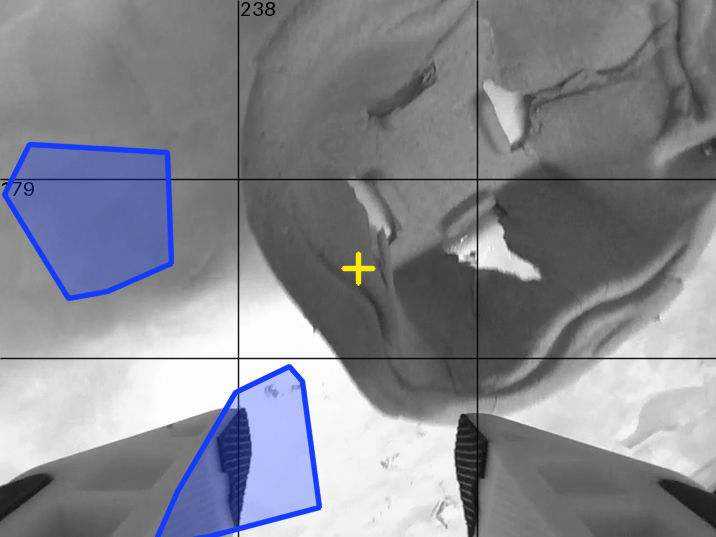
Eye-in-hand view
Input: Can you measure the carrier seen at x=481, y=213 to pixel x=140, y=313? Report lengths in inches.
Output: 4.1 in
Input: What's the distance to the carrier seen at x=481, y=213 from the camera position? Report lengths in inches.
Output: 5.4 in
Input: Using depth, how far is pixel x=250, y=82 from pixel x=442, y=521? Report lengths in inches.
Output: 7.0 in
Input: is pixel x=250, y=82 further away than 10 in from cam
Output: no
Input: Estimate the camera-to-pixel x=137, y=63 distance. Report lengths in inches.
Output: 3.9 in
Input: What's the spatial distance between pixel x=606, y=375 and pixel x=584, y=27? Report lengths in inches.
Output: 5.2 in
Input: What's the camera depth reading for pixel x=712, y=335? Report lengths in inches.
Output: 7.6 in
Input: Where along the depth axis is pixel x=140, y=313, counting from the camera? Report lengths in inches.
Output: 4.6 in
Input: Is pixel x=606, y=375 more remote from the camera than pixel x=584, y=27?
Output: yes
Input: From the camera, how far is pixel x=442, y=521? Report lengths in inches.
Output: 7.1 in
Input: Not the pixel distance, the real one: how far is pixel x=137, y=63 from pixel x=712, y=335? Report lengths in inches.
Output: 9.5 in
